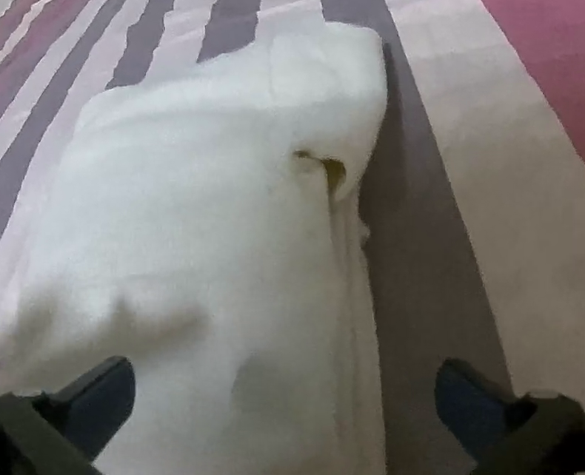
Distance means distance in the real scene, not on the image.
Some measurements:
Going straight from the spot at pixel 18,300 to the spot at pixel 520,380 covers 0.270 metres.
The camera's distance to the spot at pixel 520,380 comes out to 0.170 metres.
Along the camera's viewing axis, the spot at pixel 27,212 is 0.367 metres out.
